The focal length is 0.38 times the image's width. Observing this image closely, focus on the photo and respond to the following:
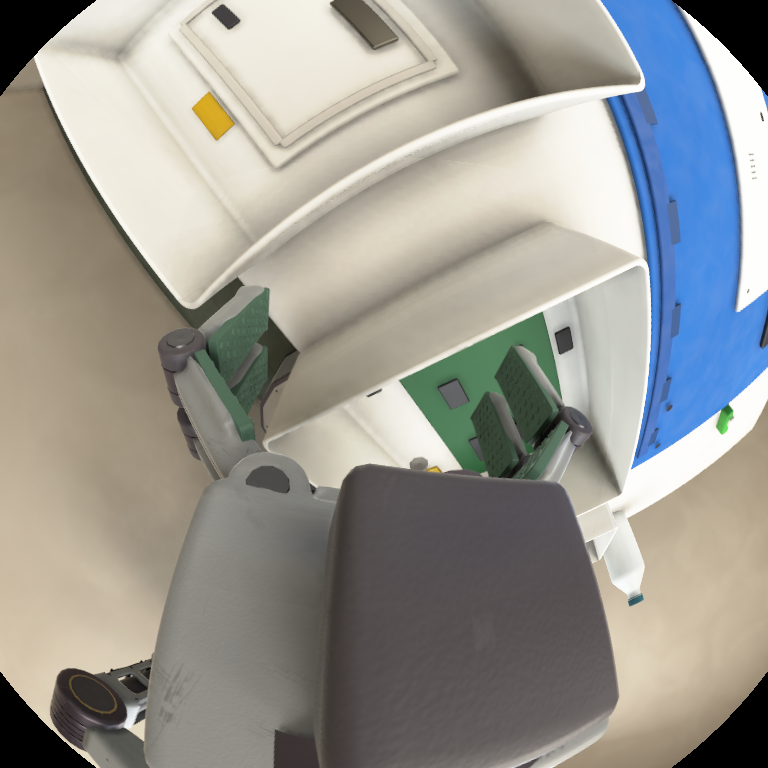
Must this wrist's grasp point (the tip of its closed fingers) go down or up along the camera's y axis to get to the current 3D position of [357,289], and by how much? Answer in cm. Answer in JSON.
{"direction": "up", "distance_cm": 6.6}

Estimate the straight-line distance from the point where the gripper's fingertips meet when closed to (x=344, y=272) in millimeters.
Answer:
117

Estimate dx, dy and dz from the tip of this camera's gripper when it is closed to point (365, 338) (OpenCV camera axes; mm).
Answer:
(-13, -20, 61)

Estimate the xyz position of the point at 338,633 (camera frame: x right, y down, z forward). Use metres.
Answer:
(-0.004, 0.020, 0.017)

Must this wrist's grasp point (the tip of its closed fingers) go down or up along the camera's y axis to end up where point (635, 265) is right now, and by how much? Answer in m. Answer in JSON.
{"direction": "up", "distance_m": 0.049}

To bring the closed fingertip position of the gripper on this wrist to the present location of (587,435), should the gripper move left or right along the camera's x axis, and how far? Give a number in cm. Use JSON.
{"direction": "right", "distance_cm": 7.4}

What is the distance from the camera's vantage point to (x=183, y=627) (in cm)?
2.3

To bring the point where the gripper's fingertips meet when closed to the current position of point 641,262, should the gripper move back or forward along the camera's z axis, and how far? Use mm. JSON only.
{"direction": "back", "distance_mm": 39}

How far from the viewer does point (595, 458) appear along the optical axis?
30.2 cm

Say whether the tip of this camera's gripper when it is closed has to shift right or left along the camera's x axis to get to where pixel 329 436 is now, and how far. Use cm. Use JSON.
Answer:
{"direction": "left", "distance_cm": 4.9}

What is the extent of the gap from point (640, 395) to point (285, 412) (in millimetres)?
259

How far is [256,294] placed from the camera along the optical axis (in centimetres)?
10.4

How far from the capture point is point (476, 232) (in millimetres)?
194

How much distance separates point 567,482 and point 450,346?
0.30 meters

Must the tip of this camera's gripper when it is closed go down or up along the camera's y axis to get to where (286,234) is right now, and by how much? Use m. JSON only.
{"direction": "up", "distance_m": 0.065}

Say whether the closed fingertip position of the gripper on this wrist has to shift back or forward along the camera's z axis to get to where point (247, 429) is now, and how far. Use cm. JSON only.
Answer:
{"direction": "back", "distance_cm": 7.8}

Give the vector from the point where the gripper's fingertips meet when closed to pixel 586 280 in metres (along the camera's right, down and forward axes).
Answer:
(0.097, -0.039, -0.026)

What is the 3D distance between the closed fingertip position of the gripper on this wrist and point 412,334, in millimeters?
37

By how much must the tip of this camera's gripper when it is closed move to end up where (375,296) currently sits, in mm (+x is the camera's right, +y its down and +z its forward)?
(-7, -61, 94)

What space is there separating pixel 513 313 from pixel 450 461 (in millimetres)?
272
